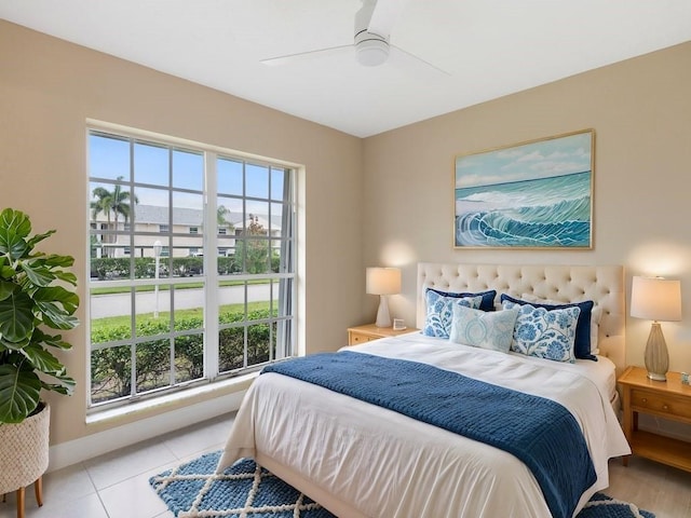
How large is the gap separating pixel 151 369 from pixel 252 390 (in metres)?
1.18

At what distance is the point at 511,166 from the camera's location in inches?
133

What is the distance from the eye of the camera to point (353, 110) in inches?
146

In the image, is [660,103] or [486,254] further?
[486,254]

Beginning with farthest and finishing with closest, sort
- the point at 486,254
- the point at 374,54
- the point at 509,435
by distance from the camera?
the point at 486,254
the point at 374,54
the point at 509,435

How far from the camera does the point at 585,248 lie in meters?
2.99

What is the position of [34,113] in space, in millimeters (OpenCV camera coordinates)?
(-1950, -909, 2396)

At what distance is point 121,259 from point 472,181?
10.1ft

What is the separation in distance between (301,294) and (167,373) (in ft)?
4.70

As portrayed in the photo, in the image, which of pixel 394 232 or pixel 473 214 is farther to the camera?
pixel 394 232

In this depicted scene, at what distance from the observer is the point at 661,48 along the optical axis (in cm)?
262

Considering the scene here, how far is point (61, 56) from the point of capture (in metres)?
2.49

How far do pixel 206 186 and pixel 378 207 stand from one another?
6.32 ft

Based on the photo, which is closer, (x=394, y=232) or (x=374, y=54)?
(x=374, y=54)

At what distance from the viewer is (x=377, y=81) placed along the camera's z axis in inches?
121

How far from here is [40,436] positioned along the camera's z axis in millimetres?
2088

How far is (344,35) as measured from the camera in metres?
2.42

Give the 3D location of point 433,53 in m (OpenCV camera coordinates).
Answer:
(0.61, -1.43, 2.66)

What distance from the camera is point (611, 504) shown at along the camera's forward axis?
2084 mm

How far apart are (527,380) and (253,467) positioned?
1782mm

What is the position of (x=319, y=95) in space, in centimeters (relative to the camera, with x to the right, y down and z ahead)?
(-23, -143, 335)

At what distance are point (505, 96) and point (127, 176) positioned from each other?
3.22 metres

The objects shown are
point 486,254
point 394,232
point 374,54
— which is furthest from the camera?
point 394,232
